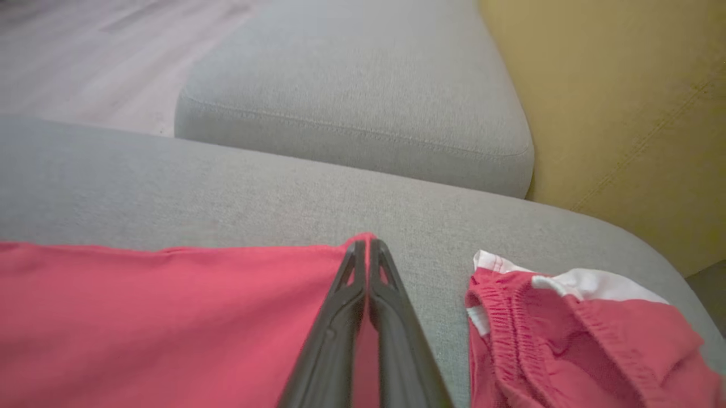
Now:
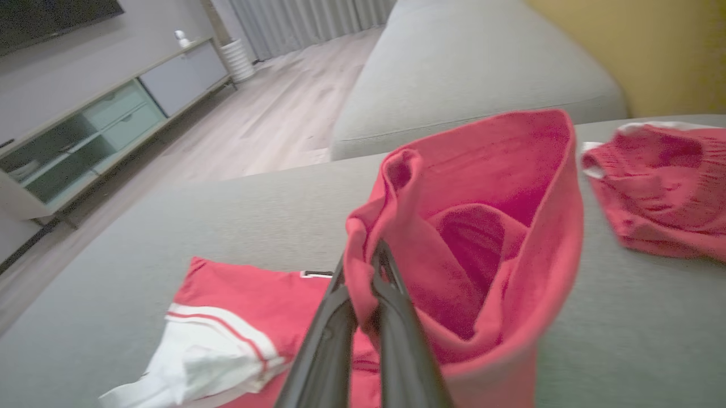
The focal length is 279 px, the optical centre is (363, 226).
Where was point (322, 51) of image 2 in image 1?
out of view
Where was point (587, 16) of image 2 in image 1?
[528, 49]
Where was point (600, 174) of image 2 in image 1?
[483, 326]
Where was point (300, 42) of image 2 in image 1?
out of view
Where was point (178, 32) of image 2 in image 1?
out of view
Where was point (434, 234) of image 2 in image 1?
out of view
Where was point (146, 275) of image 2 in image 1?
out of view
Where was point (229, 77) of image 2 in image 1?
out of view
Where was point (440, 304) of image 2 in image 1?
out of view
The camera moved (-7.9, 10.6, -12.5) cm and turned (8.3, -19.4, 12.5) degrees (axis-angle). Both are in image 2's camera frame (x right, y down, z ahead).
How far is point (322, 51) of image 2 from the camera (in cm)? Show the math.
In image 1: out of view, so can't triangulate
Depth ≈ 291.9 cm
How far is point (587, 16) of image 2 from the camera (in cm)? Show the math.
In image 1: (528, 49)
Lens distortion: too large to triangulate
Depth ≈ 57.2 cm
